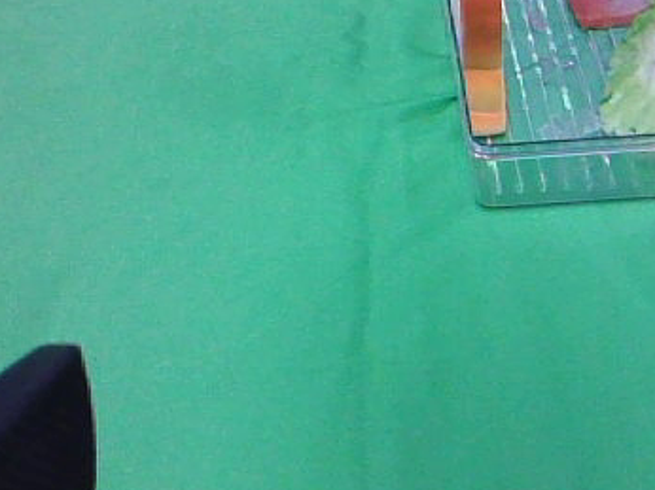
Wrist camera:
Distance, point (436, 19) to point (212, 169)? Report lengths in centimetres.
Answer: Best guess: 15.9 cm.
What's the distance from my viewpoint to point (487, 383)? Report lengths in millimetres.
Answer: The depth is 389 mm.
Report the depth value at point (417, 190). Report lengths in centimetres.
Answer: The depth is 45.0 cm.
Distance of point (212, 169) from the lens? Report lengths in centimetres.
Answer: 46.8 cm from the camera.
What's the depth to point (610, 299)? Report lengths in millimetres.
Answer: Roughly 407 mm from the viewpoint.
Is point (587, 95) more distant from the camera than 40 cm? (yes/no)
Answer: Yes
